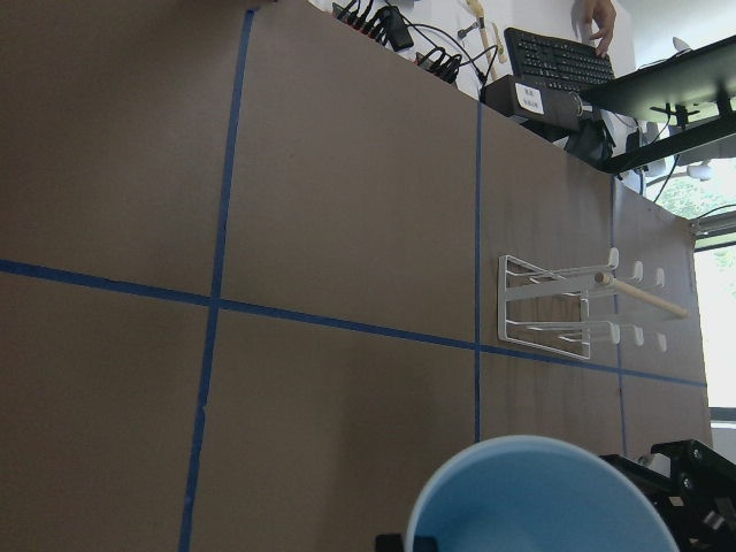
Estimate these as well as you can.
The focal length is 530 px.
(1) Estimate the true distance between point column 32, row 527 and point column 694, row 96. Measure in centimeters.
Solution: 123.5 cm
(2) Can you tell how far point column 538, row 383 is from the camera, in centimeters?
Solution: 84.1 cm
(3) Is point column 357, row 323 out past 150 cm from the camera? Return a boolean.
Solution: false
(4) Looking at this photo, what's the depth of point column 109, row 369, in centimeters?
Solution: 46.6 cm
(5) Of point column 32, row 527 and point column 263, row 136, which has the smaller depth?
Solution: point column 32, row 527
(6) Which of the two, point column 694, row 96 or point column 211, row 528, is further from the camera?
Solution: point column 694, row 96
